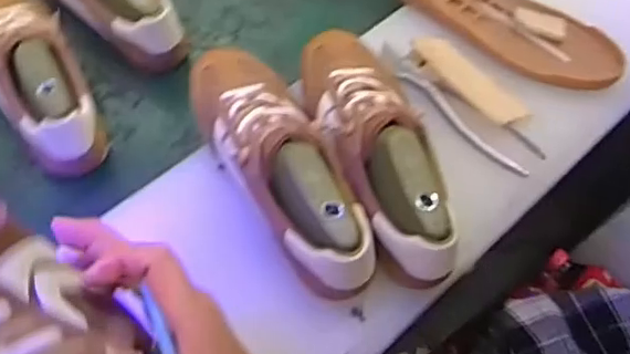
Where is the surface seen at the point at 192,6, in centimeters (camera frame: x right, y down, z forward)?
(-14.7, -20.6, 79.2)

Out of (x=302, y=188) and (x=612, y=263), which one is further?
(x=612, y=263)

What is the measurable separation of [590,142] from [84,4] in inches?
21.63

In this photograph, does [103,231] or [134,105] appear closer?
[103,231]

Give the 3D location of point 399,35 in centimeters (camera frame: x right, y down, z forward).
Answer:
(8.9, -14.8, 69.1)

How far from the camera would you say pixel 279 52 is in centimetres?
75.0

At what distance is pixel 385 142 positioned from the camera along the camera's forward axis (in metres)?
0.507

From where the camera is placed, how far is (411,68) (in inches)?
25.75

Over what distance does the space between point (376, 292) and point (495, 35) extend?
1.041ft

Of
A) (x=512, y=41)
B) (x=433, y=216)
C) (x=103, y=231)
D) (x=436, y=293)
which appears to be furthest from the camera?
(x=512, y=41)

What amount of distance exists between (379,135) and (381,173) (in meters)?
0.029

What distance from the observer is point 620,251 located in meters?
0.781

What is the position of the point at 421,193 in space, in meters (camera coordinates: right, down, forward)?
(0.080, 0.012, 0.492)

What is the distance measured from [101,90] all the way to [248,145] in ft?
0.881

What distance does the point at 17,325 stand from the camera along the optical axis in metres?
0.300

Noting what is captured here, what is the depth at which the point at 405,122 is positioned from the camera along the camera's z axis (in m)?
0.532

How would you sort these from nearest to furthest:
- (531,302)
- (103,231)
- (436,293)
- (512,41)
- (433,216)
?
(103,231) → (433,216) → (436,293) → (512,41) → (531,302)

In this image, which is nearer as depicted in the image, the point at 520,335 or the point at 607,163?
the point at 520,335

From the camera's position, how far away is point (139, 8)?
677 mm

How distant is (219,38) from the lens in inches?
29.74

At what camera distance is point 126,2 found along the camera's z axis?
677 mm

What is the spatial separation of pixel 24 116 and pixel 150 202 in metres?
0.159

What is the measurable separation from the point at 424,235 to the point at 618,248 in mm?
413
